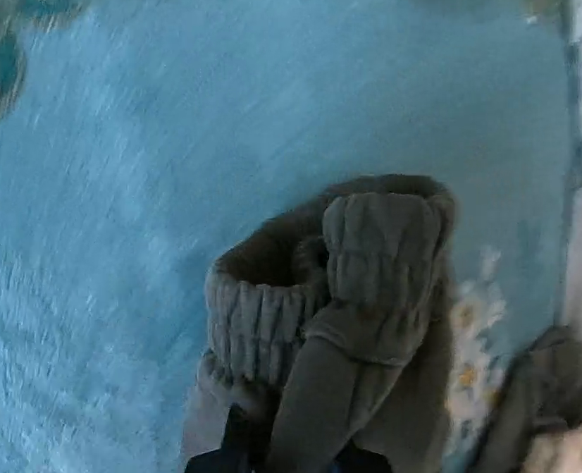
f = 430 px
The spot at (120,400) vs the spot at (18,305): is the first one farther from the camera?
Yes

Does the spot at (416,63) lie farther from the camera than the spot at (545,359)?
No

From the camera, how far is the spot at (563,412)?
40.0 centimeters

